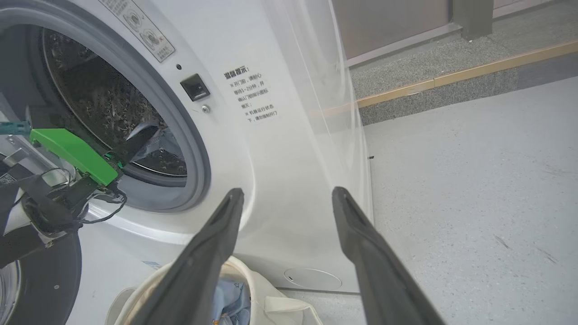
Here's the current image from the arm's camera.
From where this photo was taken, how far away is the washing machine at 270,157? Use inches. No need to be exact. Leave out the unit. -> 9
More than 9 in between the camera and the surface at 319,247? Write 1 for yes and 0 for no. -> 1
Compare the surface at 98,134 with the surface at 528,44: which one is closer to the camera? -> surface at 98,134
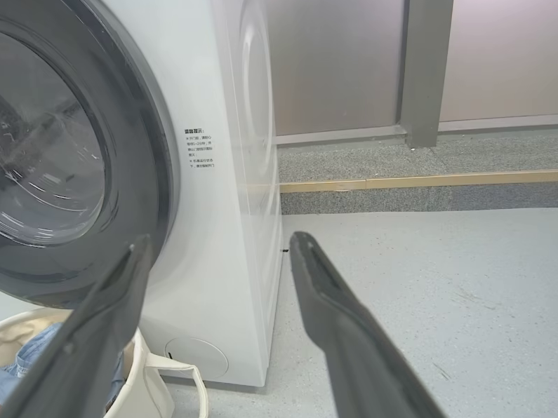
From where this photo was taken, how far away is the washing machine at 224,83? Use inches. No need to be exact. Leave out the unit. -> 14
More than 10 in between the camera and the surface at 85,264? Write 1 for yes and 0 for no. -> 1
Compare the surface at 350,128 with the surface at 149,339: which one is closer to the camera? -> surface at 149,339
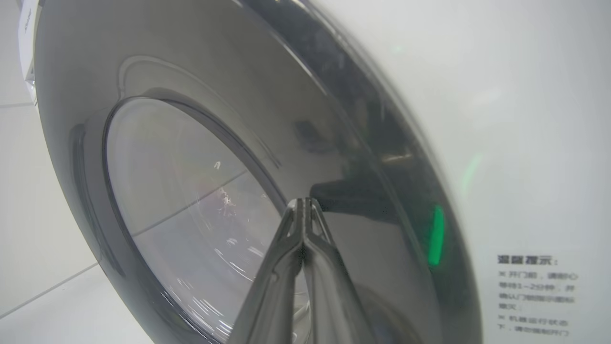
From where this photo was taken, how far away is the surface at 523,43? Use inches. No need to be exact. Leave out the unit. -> 3
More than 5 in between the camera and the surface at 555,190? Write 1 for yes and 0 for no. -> 0
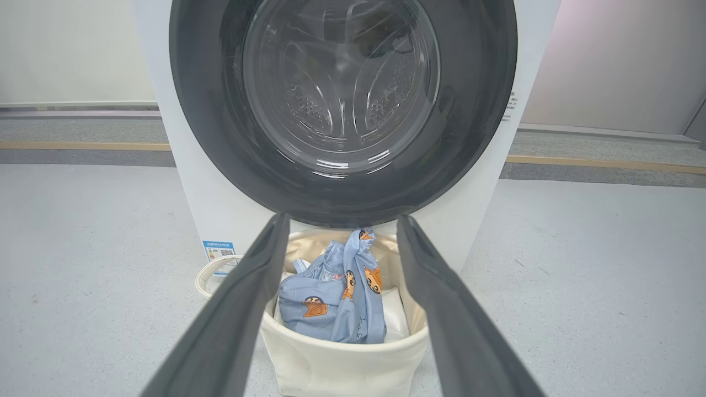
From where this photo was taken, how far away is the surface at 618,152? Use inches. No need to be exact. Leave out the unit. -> 46
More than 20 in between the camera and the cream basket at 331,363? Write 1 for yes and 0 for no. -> 0
